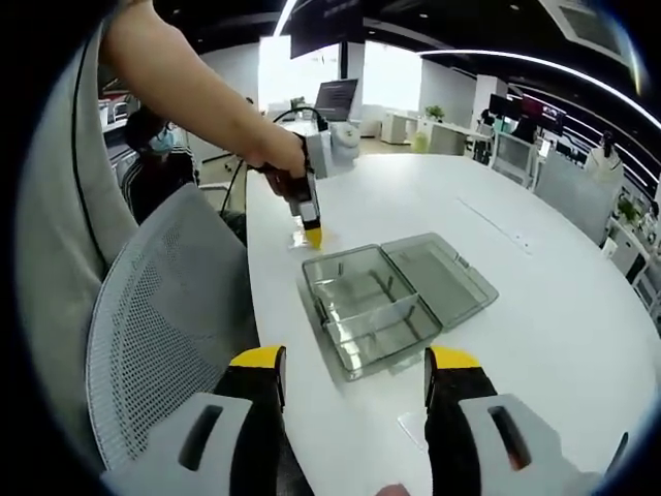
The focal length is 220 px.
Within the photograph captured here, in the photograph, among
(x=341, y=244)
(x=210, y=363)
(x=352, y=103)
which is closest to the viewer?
(x=210, y=363)

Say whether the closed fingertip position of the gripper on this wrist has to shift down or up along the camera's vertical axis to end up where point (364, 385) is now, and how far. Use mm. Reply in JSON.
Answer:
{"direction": "down", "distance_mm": 91}

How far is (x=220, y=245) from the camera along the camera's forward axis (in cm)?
31.2

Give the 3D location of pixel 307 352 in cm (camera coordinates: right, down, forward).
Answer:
(-4.8, 11.9, 23.4)

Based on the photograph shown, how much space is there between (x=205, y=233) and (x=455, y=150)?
4.523 m

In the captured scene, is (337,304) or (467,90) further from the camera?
(467,90)

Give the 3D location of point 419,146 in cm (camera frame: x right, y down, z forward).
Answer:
(134.7, -197.9, 359.4)

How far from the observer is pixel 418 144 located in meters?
3.607

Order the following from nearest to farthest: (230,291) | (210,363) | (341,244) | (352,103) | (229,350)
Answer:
(210,363), (229,350), (230,291), (341,244), (352,103)

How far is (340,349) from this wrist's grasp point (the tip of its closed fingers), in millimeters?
128

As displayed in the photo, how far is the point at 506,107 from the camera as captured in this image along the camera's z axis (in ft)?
7.680

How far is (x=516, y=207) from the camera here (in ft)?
1.964

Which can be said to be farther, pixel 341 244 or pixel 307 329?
pixel 341 244

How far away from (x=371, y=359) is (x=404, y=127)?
4894 millimetres

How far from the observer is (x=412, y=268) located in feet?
1.021

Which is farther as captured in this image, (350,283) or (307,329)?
(350,283)

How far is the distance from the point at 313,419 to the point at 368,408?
0.190 ft

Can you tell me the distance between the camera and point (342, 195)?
1.806ft

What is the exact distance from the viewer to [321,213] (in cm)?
47.7

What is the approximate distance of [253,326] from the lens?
28.8cm

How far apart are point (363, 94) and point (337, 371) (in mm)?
5017

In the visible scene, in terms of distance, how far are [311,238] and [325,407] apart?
24.8 centimetres

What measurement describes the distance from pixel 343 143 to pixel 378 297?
0.215m

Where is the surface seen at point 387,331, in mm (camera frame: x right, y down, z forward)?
(50, 100, 259)

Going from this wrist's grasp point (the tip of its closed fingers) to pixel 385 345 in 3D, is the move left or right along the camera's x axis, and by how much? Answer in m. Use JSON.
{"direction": "right", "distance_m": 0.034}

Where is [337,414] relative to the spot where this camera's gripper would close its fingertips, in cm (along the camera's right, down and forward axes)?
(-2.2, 11.3, 5.0)

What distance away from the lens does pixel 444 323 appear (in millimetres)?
229
